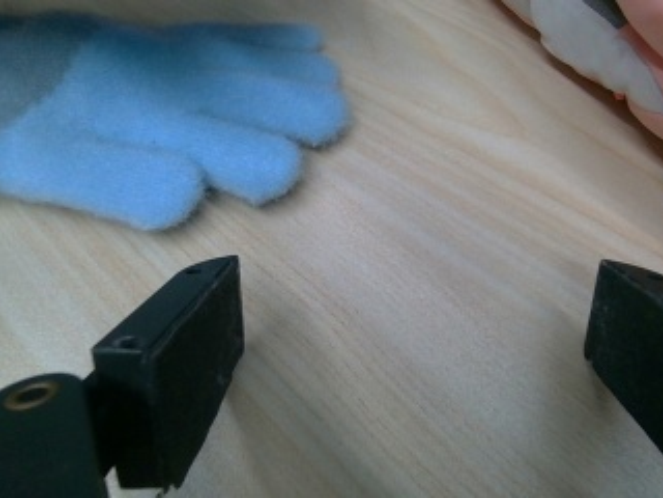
Operator: What's the z-distance of the spot at pixel column 106, row 303 from the camera?
Robot: 11.6 cm
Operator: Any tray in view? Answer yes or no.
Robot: No
